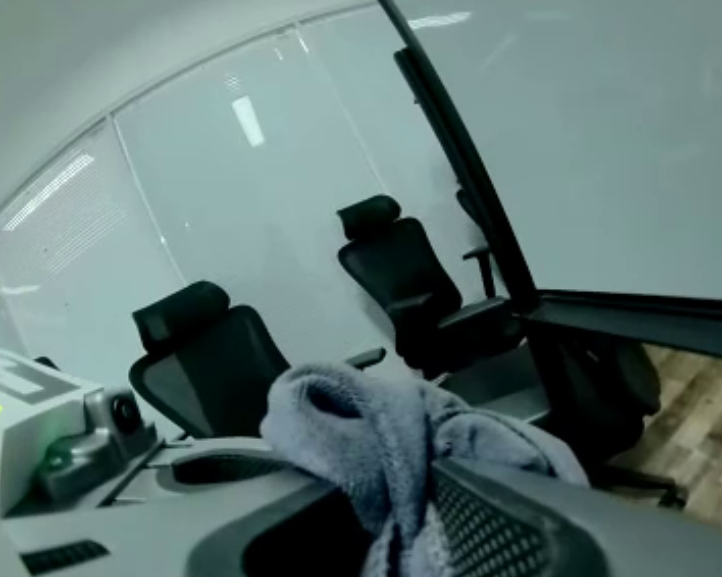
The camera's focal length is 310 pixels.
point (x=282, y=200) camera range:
116.3 cm.
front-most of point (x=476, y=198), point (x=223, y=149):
Point (x=476, y=198).
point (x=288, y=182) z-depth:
116.6 cm.
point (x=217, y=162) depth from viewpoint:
111.9 cm.
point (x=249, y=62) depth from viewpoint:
112.2 cm.
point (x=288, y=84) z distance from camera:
115.4 cm.
